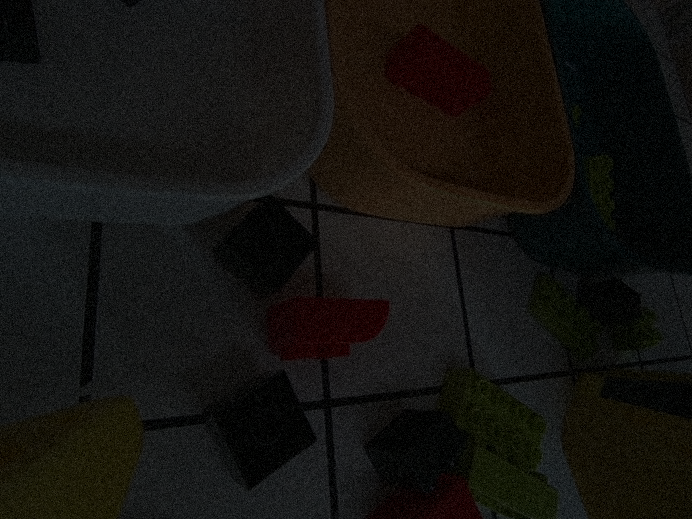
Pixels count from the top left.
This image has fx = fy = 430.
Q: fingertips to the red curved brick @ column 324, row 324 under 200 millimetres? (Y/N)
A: Y
